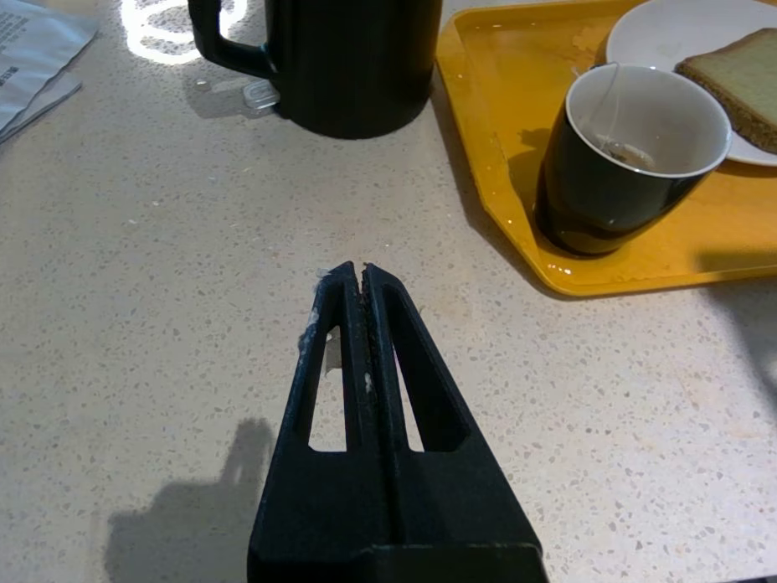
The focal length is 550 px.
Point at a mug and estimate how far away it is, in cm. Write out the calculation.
Location: (640, 136)
Edges: (565, 100), (670, 209)
Span in the image = √((670 - 565)² + (209 - 100)²) = 151 px
Actual span ≈ 8.8 cm
Depth = focal length × actual span / span in the image = 550 × 8.8 / 151 = 32.1 cm
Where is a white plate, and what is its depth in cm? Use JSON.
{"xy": [671, 30], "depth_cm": 47.2}
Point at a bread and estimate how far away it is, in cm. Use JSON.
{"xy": [771, 76], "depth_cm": 43.0}
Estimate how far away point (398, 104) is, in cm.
41.4
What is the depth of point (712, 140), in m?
0.307
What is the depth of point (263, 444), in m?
0.318
